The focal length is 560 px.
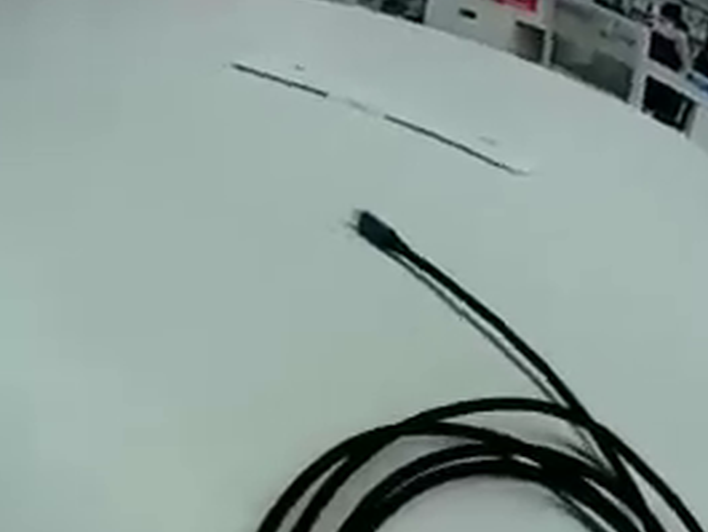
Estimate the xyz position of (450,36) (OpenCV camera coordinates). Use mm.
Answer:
(193, -435, 994)

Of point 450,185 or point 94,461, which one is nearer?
point 94,461

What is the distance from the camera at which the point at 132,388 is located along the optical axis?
178mm

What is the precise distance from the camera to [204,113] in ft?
1.35

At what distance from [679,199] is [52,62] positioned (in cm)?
66.2

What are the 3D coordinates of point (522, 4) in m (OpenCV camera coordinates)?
(0.971, -1.469, 2.795)

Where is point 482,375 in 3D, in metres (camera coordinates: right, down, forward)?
(0.052, 0.042, 0.219)

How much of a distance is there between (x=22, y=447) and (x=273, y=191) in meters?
0.20

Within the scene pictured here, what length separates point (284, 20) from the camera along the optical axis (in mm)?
842

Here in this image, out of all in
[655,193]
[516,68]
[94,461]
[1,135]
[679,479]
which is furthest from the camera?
[516,68]

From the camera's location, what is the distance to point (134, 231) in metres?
0.26

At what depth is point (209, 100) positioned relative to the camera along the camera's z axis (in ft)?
1.46

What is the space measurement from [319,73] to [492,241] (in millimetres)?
324

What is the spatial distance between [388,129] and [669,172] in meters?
0.37

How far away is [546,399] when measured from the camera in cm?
21.6

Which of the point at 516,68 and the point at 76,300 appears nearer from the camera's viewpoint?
the point at 76,300

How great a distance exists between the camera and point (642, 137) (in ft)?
2.26

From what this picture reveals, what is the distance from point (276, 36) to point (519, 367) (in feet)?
2.03

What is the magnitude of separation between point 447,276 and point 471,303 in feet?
0.07

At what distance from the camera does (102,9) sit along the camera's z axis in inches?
33.67

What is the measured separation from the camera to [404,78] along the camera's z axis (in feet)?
1.99

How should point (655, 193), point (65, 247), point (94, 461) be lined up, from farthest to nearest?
point (655, 193), point (65, 247), point (94, 461)

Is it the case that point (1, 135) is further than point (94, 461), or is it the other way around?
point (1, 135)
